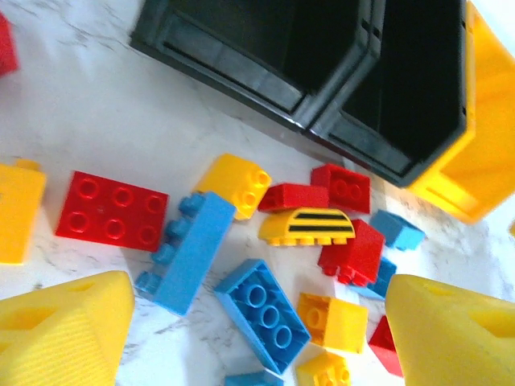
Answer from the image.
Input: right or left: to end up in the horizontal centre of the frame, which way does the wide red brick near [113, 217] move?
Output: right
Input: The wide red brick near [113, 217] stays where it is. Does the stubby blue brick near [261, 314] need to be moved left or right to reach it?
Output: left
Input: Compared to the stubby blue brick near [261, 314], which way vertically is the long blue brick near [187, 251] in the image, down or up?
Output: up
